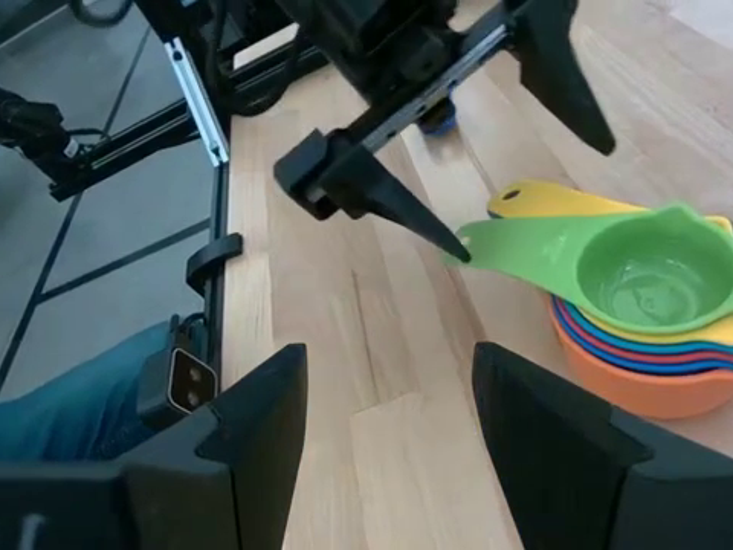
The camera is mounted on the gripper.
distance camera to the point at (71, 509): 0.035 metres
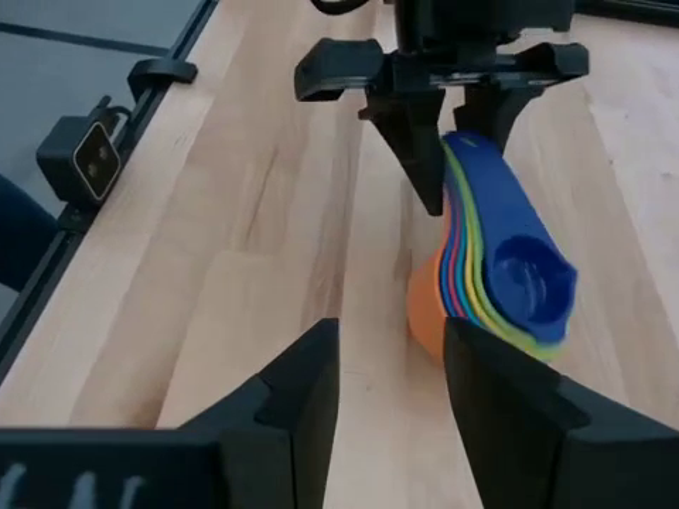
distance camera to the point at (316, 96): 0.266 metres
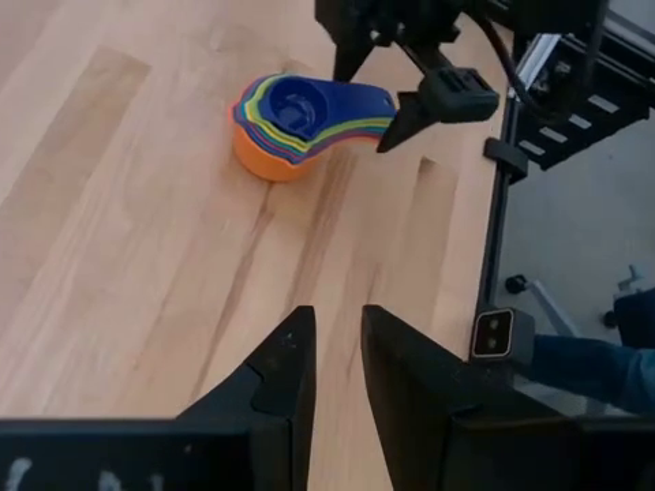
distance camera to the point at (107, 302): 0.327 metres
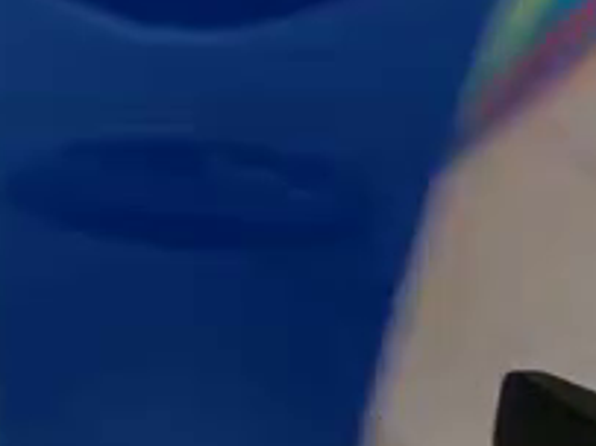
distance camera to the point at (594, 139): 0.145 metres
